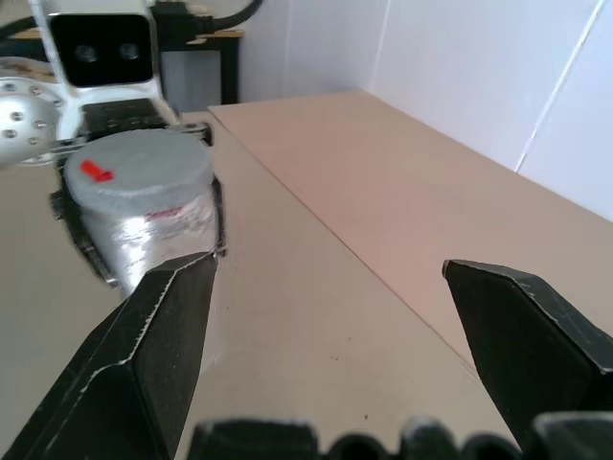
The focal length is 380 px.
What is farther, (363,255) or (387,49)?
(387,49)

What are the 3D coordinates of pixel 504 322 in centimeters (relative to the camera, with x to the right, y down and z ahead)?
(4.1, 1.9, 7.6)

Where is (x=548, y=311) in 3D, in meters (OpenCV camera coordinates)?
(0.044, 0.015, 0.067)

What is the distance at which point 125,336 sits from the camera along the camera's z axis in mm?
61

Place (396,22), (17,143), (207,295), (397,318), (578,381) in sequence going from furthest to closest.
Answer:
(396,22) > (397,318) > (17,143) > (207,295) > (578,381)

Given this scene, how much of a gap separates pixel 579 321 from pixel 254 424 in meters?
0.058

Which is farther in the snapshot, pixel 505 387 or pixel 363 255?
pixel 363 255

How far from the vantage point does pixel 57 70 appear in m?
0.170

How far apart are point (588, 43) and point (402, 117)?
34.6 centimetres

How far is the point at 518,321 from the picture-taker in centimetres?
7.2

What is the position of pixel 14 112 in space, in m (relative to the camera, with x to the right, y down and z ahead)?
(-0.159, -0.065, 0.207)

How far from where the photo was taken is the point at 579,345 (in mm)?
60

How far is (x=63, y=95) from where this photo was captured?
0.181m

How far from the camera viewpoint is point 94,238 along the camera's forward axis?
0.459 feet

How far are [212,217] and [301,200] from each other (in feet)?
1.148

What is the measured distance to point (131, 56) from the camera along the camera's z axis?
0.181m

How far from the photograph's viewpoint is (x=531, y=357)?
0.226 ft

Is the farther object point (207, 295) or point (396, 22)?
point (396, 22)

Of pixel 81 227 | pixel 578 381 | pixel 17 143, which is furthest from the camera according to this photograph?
pixel 17 143

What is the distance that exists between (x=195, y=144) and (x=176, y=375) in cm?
10.1

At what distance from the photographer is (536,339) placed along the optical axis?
0.067 meters

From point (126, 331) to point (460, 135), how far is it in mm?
799
